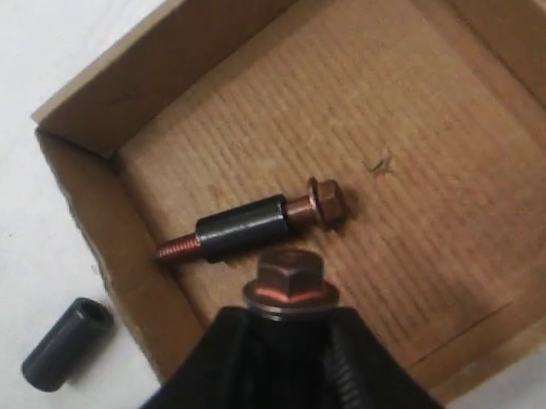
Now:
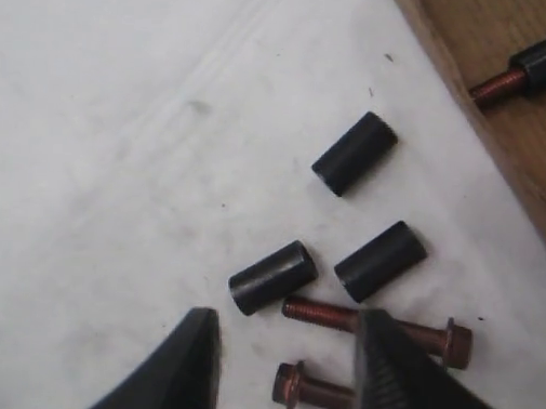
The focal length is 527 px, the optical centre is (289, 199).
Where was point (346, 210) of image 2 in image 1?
[73, 398]
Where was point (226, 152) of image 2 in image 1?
out of view
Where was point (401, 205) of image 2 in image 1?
[124, 390]
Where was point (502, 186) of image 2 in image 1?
hidden
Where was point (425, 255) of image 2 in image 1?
out of view
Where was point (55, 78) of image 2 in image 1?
out of view
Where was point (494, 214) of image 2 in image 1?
hidden
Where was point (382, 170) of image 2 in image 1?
[105, 353]
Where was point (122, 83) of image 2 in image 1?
out of view
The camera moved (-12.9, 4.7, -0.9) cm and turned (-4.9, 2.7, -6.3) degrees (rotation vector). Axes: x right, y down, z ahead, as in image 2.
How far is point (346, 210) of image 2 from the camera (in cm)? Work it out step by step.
In image 1: (73, 398)
Lens distortion: small
With the camera's turn undone = (73, 398) rotated by (4.9, -2.7, 6.3) degrees = (31, 326)
Disparity in x = 31 - 346 = -315 px
Pixels from centre = 31 - 289 = -258 px
Depth = (focal length * move right - pixels from centre * move ahead) / disparity = (527 * (-12.9) - (-258) * (-0.9)) / (-315) = (-6798.3 - 232.2) / (-315) = -7030.5 / (-315) = 22.3 cm
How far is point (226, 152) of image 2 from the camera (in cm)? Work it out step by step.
In image 1: out of view, so can't triangulate
Estimated depth ~ 23.8 cm
